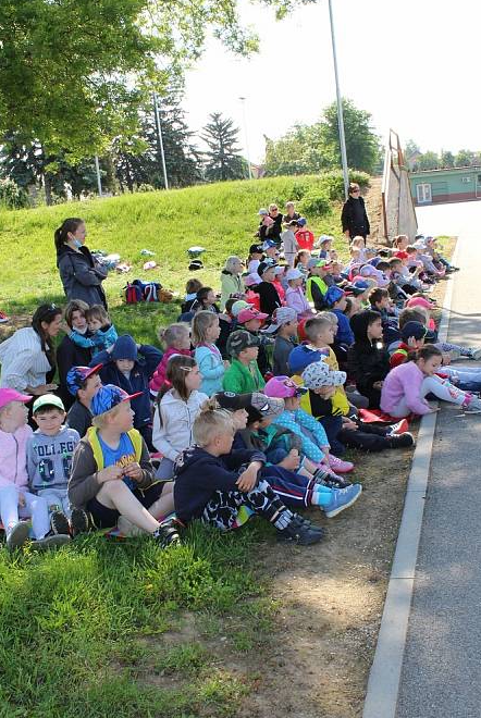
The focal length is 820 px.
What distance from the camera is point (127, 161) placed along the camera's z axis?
69294mm

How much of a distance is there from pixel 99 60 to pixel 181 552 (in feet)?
32.7

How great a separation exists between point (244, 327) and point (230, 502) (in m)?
4.14

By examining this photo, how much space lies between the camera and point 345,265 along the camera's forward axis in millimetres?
18926

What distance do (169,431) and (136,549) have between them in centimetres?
141

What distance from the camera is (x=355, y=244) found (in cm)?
1965

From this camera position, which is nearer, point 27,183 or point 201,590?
point 201,590

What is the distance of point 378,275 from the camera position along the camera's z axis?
1505 cm

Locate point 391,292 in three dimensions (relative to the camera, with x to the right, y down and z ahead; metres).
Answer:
(2.75, -1.22, 15.05)

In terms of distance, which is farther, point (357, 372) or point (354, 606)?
point (357, 372)

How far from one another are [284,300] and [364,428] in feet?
17.9

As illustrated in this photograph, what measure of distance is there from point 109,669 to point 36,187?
5929cm

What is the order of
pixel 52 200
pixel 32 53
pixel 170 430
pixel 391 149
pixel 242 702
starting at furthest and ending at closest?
pixel 52 200 > pixel 391 149 > pixel 32 53 > pixel 170 430 > pixel 242 702

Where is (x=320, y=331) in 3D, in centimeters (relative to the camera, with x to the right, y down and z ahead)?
(82, -28, 846)

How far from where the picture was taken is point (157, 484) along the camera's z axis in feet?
21.2

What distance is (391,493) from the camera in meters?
6.85

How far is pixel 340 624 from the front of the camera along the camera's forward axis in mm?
4740

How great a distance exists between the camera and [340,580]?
17.4 feet

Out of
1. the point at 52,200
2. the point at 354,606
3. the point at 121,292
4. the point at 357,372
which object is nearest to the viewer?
the point at 354,606

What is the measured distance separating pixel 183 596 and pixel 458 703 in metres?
1.91

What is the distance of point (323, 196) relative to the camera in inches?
1216

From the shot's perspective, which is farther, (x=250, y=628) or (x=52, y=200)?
(x=52, y=200)

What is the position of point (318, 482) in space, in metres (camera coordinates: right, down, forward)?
(0.64, 1.01, 6.72)
